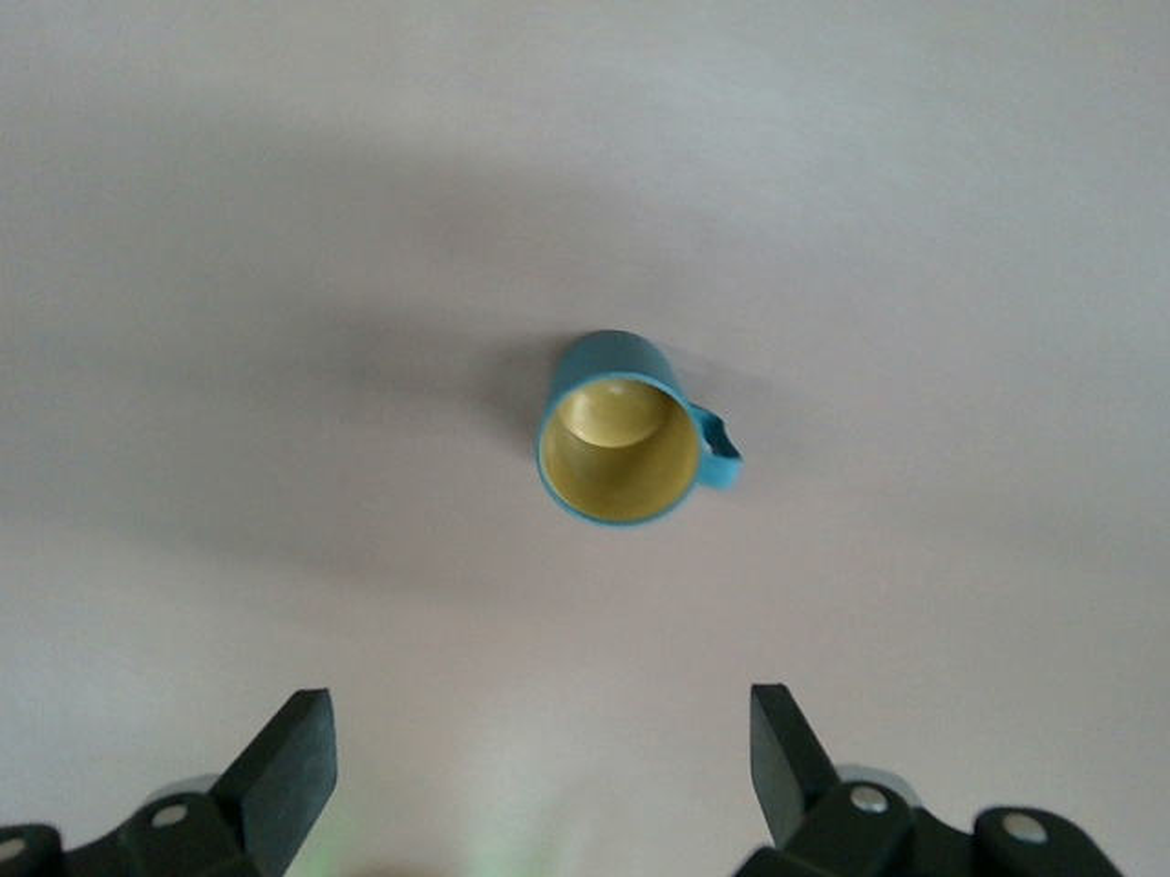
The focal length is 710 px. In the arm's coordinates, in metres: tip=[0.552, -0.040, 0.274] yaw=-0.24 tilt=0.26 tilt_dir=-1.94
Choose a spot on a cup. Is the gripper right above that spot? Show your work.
Cup: at (622, 452)
Spot straight below the gripper: (581, 370)
Offset right in the image ≈ 0.025 m
Offset up in the image ≈ -0.051 m
Image right, in the arm's axes = (cos(yaw), sin(yaw)) = (cos(-0.24), sin(-0.24)) = (0.971, -0.238)
Image up, in the arm's axes = (-sin(yaw), cos(yaw)) = (0.238, 0.971)
Move = offset right × image right + offset up × image up = 0.025 × (0.971, -0.238) + (-0.051) × (0.238, 0.971) = (0.012, -0.055) m
New position = tip + move = (0.552, -0.040) + (0.012, -0.055) = (0.564, -0.095) m
Length of the move = √(0.012² + (-0.055)²) = 0.056 m
Lined up (within 0.02 m)? 0.056 ≥ 0.02, so no
